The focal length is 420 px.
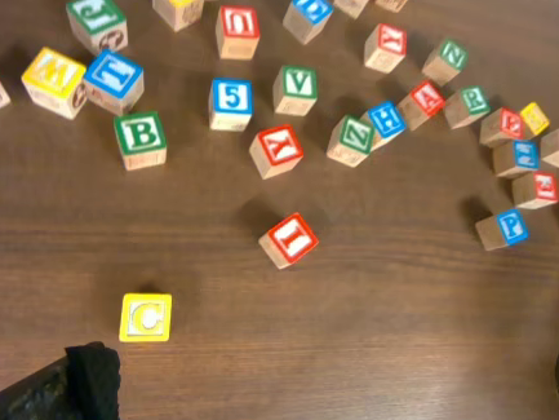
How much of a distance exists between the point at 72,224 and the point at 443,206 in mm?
323

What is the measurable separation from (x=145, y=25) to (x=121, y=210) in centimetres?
16.3

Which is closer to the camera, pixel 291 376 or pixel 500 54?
pixel 291 376

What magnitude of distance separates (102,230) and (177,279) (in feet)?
0.209

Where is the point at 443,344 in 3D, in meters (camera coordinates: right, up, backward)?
(0.149, -0.122, -0.365)

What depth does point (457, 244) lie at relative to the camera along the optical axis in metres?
0.397

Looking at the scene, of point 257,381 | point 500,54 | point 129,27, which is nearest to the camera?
point 257,381

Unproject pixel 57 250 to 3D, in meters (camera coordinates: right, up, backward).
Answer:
(-0.153, -0.028, -0.307)

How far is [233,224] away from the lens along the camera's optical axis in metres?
0.344

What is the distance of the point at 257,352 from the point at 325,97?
0.778ft

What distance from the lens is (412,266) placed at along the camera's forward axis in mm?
377

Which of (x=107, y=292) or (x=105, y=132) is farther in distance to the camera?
(x=105, y=132)

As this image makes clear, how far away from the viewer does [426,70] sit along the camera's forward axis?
1.434ft

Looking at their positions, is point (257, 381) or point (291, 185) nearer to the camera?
point (257, 381)

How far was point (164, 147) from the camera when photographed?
1.032 ft

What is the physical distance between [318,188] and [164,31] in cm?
18.8

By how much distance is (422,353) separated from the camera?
0.357 meters

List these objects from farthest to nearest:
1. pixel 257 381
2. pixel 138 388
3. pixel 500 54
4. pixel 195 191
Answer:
pixel 500 54 → pixel 195 191 → pixel 257 381 → pixel 138 388

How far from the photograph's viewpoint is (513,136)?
414 mm

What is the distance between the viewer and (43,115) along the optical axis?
32.9 cm

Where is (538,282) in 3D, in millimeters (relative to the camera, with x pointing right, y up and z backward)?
(273, -76, -412)

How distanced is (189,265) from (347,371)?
0.153 metres

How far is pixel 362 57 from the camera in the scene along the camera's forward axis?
425mm
